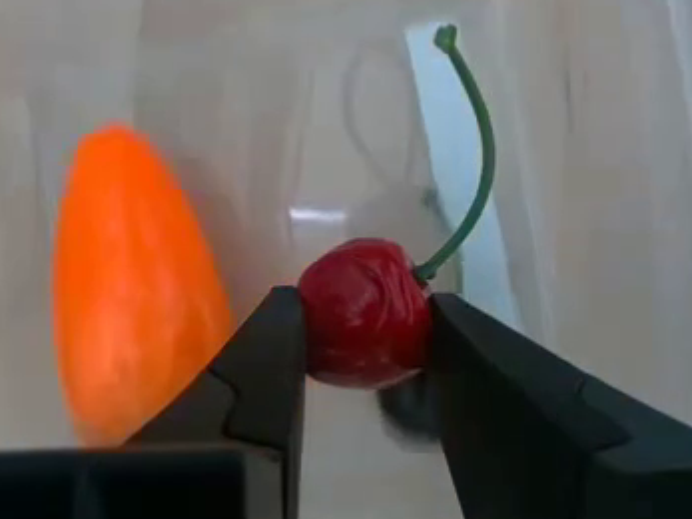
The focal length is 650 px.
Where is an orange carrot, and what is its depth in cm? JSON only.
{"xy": [144, 324], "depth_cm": 12.4}
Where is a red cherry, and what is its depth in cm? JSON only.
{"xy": [365, 304], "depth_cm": 10.7}
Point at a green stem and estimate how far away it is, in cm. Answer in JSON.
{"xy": [445, 36], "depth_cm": 15.4}
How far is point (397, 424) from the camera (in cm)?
15.1
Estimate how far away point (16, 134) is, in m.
0.174
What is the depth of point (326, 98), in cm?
15.9
